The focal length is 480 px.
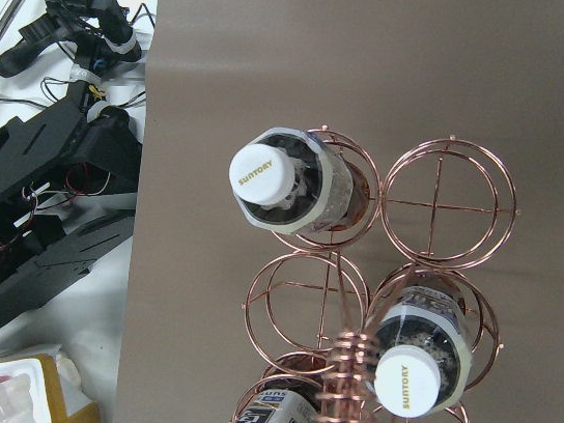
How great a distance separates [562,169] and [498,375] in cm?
22.2

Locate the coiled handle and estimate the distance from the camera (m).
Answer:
(341, 388), 0.267 m

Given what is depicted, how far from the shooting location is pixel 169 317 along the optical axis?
1.898ft

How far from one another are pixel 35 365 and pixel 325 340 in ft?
1.206

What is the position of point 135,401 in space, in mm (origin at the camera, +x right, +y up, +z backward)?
(-178, -231, -588)

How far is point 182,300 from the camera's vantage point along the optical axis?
0.575m

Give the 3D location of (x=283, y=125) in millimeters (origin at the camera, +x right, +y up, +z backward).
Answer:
(2, 97, -549)

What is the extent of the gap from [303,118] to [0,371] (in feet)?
1.631

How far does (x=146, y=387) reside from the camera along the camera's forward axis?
58.5 cm

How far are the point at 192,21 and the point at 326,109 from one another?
193 mm

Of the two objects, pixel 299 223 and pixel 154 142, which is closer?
pixel 299 223

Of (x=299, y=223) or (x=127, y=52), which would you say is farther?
(x=127, y=52)

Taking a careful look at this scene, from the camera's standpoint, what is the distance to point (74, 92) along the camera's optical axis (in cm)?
64.6

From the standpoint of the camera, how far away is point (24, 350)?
26.23 inches

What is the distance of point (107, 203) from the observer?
2.246 feet

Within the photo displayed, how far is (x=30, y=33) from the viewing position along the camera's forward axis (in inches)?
24.95

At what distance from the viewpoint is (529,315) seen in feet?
1.604

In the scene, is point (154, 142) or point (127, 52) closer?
point (154, 142)
